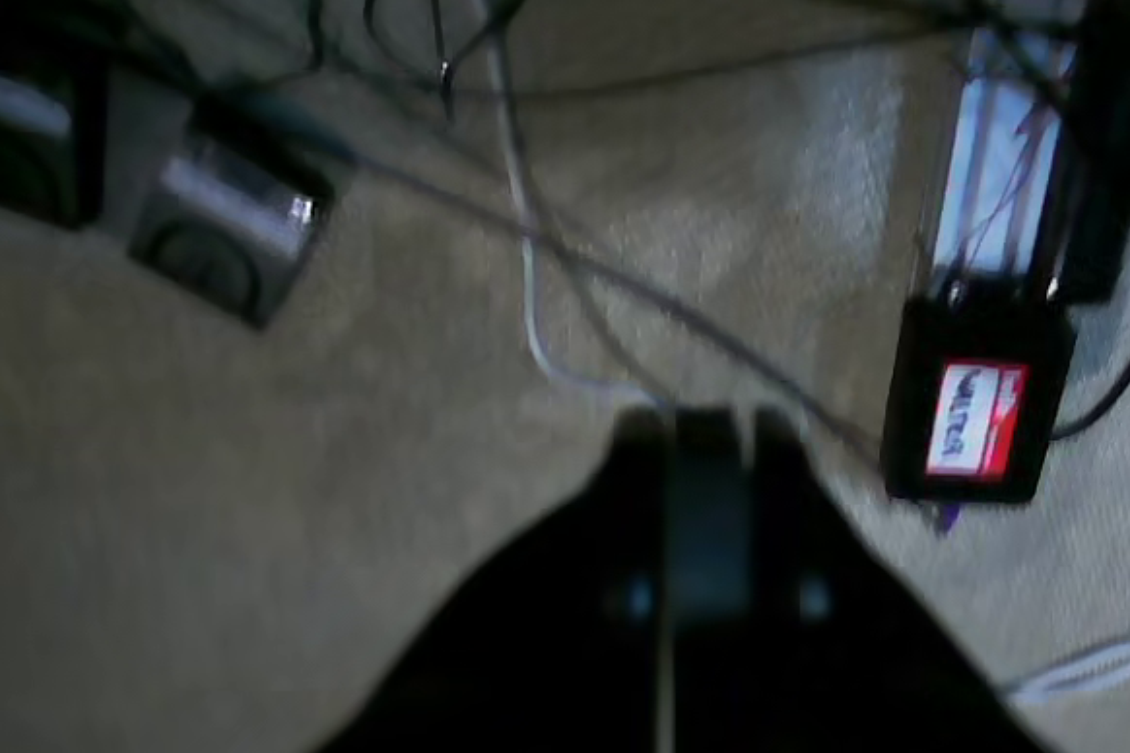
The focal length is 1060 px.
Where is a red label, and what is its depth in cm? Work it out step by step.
Position in the image: (977, 424)
Endpoints: (966, 480), (987, 361)
Size in the image = sqrt((987 - 966)^2 + (480 - 361)^2) = 121 px
True size ≈ 7.8 cm
Distance from the camera = focal length * true size / size in the image = 1060 * 7.8 / 121 = 68.3 cm
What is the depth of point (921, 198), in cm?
65.8
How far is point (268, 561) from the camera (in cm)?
83.1
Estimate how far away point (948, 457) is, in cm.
68.3
